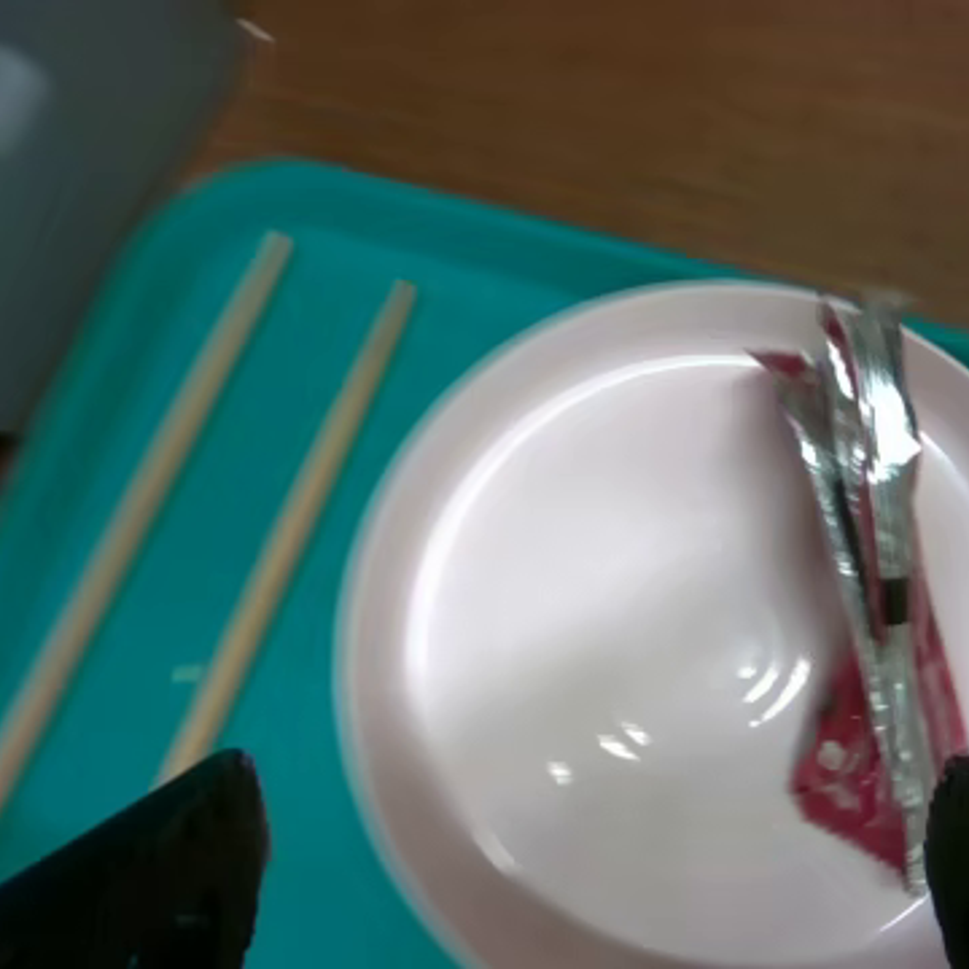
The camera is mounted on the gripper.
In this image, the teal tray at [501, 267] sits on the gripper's left.
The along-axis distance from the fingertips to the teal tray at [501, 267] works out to 19.5 centimeters.
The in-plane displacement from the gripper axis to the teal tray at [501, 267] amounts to 2.9 centimeters to the left and 2.0 centimeters up.
